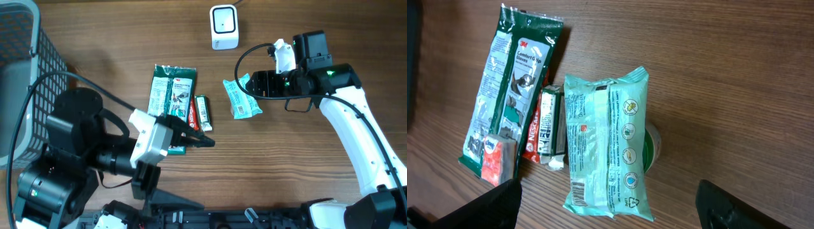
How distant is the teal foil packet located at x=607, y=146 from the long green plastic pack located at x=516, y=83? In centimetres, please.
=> 22.6 cm
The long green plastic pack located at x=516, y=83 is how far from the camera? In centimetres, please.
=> 32.5 cm
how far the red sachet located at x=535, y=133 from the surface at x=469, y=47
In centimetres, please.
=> 24.4 cm
